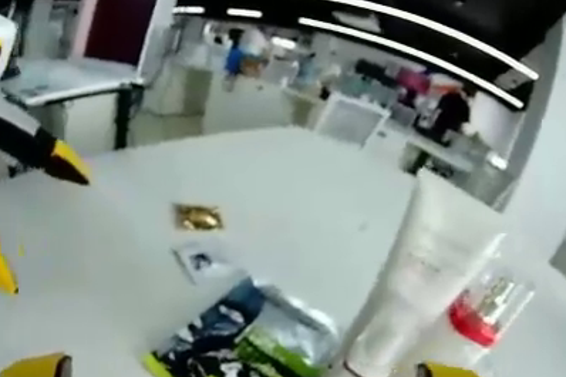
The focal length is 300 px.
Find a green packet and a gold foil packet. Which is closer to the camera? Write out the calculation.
Green packet: pixel (246, 360), depth ≈ 23.1 cm
Gold foil packet: pixel (202, 218), depth ≈ 40.2 cm
Depths: 23.1 < 40.2
Closer to the camera: green packet
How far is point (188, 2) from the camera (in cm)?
368.8
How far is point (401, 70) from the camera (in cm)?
320.8
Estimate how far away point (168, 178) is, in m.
0.487
